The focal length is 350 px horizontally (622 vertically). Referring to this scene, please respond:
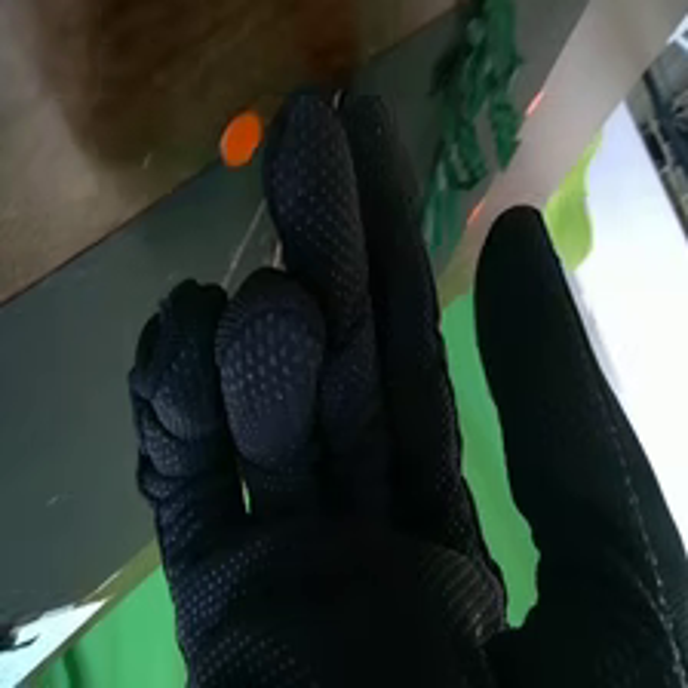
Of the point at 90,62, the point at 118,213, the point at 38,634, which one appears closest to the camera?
the point at 90,62

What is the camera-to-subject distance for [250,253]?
153mm

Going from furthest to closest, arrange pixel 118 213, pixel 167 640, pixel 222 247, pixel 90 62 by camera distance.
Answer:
pixel 167 640 → pixel 222 247 → pixel 118 213 → pixel 90 62

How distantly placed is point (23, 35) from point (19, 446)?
0.117 m

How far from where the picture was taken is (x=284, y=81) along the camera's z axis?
0.107 metres

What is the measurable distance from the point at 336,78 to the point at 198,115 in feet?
0.156

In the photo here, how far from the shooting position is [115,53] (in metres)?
0.075

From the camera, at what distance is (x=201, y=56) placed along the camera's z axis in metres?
0.087

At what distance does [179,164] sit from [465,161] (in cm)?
14.5

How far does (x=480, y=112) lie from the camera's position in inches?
6.81

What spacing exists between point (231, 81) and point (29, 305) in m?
0.071

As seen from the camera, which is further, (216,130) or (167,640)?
(167,640)

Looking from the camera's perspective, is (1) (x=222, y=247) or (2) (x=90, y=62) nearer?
(2) (x=90, y=62)

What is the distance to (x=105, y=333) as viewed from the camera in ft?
0.423

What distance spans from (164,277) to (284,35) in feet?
0.230

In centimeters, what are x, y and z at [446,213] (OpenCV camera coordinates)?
(6.1, -4.4, 21.4)

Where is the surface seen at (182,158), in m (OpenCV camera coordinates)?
(-0.049, -0.031, 0.102)

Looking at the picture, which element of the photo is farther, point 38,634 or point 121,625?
point 121,625

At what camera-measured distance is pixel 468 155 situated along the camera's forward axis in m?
0.186

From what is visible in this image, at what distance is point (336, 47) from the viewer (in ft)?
0.366

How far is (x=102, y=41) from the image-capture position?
72 mm

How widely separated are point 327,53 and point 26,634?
0.368 metres

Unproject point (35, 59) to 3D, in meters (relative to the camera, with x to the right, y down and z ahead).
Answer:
(-0.061, -0.031, 0.068)
